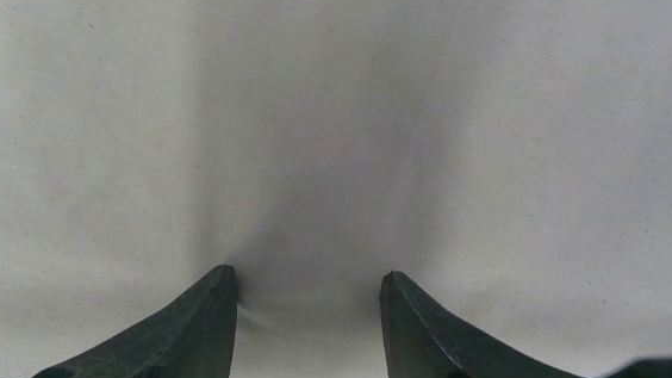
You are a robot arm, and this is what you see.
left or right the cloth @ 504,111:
right
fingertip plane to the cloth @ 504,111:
2.4 cm
